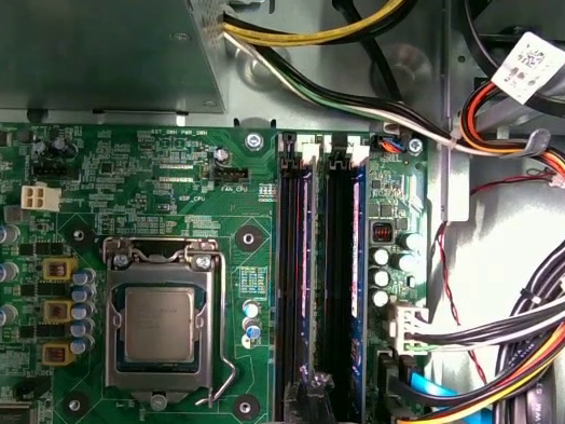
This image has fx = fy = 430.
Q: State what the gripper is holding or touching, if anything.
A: The dark gripper tip at the bottom edge seems to be at the lower end of the memory slots, but it isn't clear that it is holding anything.
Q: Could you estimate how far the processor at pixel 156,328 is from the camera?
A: 7.2 inches.
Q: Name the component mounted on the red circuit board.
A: The circuit board is green, not red; a processor is mounted on it.
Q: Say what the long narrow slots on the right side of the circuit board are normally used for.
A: They are used to hold memory modules and connect them to the board.
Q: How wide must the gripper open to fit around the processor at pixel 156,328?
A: I'd estimate 1.2 inches.
